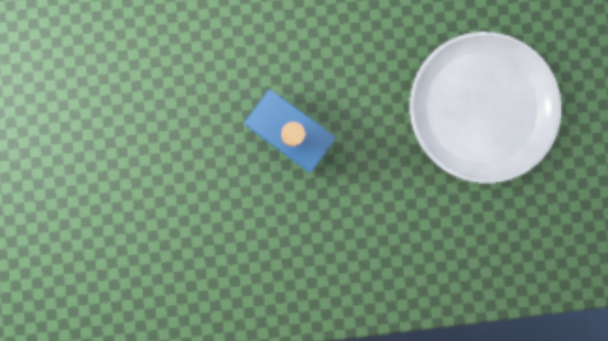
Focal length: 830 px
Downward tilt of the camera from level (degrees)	88
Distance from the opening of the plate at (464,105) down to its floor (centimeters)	1.5
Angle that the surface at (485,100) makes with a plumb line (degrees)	90
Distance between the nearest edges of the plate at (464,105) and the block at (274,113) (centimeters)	8.4
